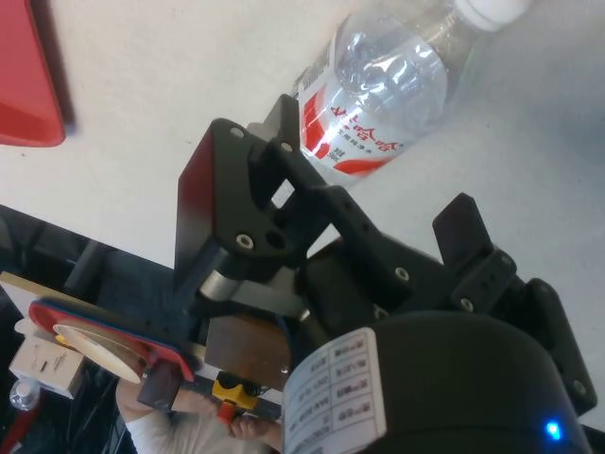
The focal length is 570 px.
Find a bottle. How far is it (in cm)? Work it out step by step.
Pixel: (388, 90)
Opposite edges: (343, 23), (445, 104)
Span in the image = √((445 − 343)² + (104 − 23)²) = 130 px
Actual span ≈ 6.0 cm
Distance from the camera = focal length × actual span ÷ span in the image = 570 × 6.0 ÷ 130 = 26.3 cm
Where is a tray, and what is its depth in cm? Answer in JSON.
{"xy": [29, 80], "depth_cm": 43.2}
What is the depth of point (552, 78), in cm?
28.6
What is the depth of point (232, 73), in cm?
35.6
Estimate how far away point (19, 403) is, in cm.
138.4
